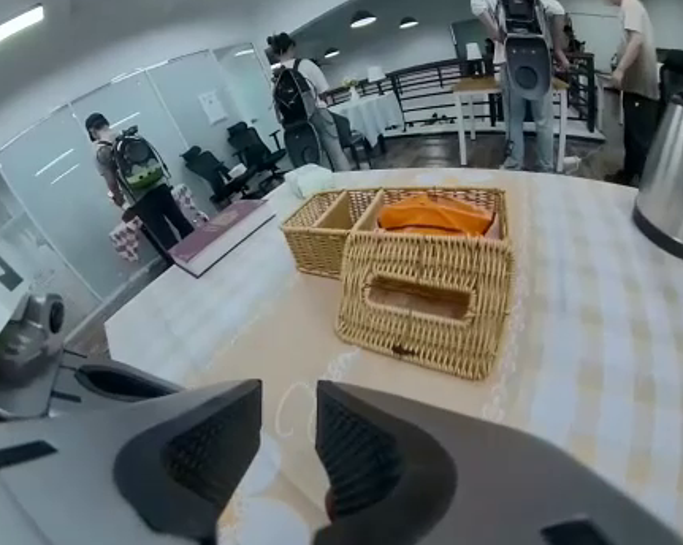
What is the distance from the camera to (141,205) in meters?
1.425

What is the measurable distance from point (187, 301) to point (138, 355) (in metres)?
0.143

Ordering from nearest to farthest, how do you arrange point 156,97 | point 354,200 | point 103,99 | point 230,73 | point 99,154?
point 354,200, point 99,154, point 103,99, point 156,97, point 230,73

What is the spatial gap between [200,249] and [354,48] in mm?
4866

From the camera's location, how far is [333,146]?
2.023 m

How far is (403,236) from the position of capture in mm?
253

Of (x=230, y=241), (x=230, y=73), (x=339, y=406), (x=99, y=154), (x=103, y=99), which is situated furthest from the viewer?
(x=230, y=73)

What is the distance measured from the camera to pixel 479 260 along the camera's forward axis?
0.218 metres

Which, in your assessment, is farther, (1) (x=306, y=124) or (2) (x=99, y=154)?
(1) (x=306, y=124)

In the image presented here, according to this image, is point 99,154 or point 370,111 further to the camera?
point 370,111

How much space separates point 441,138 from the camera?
3022 millimetres

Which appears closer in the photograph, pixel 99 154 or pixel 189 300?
pixel 189 300

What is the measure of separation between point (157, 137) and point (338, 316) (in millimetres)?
3612

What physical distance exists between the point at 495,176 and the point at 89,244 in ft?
11.806

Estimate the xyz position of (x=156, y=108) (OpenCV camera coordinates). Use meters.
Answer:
(-2.354, -2.227, 2.181)

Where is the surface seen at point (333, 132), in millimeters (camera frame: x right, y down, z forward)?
(-33, -1242, 1957)

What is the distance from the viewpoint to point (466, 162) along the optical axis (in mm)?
2286

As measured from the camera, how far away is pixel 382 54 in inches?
128.02

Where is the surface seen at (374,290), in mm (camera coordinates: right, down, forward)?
(38, 20, 273)

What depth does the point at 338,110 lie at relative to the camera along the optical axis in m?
2.464

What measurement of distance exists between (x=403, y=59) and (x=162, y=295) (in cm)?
470.7

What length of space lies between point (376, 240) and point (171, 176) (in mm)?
3480

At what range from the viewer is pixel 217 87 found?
2.787 meters
